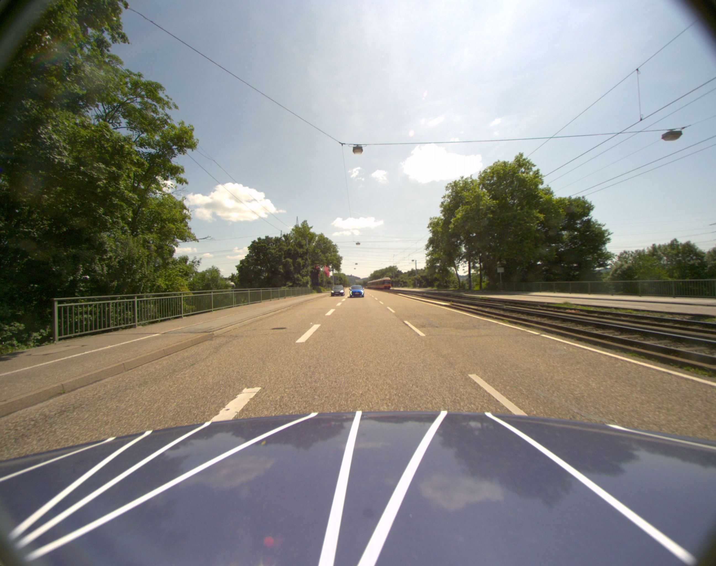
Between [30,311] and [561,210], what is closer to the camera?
[30,311]

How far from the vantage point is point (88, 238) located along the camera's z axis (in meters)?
8.75

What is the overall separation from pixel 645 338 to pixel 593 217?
155 ft

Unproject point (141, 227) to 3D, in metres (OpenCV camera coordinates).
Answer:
(-12.89, -3.41, 14.83)

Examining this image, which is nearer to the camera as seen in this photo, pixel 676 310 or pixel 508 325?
pixel 508 325

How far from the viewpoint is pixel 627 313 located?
1115 centimetres

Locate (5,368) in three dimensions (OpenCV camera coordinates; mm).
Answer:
(-7385, 1723, 5253)

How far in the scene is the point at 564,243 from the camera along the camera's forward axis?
41.3m

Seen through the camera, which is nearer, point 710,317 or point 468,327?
point 468,327

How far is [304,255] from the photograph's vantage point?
48.6 metres

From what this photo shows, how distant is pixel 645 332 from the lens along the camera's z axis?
8.18 metres

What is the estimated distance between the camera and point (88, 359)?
229 inches

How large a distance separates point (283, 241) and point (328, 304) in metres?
29.1

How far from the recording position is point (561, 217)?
34.7 meters

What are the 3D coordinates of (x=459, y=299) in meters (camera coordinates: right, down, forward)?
(9.37, 1.32, 23.53)

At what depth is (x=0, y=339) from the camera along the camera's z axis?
240 inches

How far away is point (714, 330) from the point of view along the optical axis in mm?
7961

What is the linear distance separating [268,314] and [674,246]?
83.7 metres

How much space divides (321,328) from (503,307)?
12.7m

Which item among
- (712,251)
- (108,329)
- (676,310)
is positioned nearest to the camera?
(108,329)

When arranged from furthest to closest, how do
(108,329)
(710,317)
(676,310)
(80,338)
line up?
(676,310) > (710,317) > (108,329) > (80,338)

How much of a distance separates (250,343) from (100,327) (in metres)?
5.87

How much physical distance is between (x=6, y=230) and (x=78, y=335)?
12.5 ft
